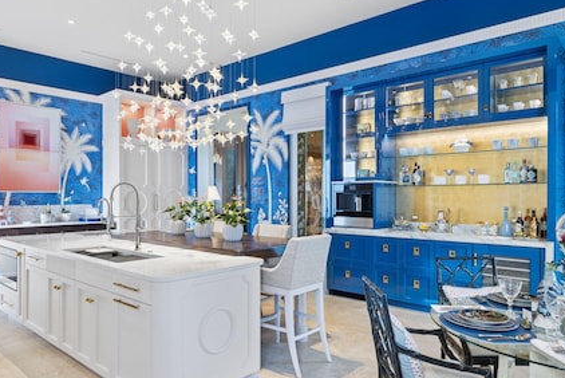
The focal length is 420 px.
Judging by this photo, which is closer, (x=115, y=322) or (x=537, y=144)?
(x=115, y=322)

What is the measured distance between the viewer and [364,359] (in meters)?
3.32

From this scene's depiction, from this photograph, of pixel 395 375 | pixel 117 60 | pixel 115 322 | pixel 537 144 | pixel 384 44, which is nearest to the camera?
pixel 395 375

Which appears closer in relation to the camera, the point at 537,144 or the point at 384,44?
the point at 537,144

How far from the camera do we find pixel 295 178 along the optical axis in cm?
648

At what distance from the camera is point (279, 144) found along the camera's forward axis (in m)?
6.55

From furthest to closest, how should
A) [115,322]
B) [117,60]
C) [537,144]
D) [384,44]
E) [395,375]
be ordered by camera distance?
1. [117,60]
2. [384,44]
3. [537,144]
4. [115,322]
5. [395,375]

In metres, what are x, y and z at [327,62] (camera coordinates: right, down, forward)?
(0.61, -1.76, 5.96)

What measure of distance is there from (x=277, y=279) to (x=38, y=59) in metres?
5.82

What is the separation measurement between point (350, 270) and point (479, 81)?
2569 mm

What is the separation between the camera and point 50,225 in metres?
5.92

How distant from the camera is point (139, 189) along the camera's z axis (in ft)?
23.7

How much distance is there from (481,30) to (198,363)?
4352 millimetres

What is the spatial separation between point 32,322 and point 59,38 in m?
4.30

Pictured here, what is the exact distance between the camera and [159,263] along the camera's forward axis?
2693 mm

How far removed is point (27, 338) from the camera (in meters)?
3.52

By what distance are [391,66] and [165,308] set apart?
13.8 ft

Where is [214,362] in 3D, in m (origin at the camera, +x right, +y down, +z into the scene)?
(-0.43, 1.08, 2.54)

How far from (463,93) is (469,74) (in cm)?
20

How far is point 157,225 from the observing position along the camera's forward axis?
7.60 m

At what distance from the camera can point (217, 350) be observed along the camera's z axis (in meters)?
2.55

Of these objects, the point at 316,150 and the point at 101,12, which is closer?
the point at 101,12

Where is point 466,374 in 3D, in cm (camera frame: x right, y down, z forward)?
(86, 87, 200)
